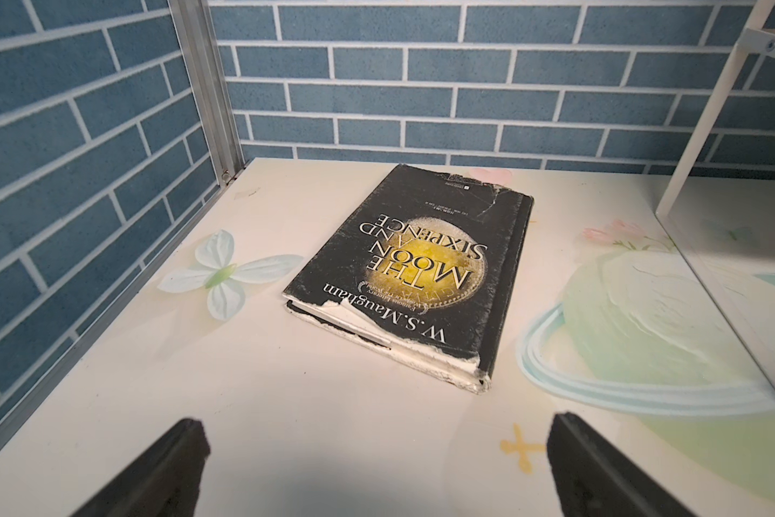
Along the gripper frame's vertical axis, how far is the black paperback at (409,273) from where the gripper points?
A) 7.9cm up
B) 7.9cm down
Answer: B
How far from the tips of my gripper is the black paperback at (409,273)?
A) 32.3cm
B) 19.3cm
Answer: B
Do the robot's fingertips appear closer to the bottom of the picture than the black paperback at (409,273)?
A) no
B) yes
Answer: B
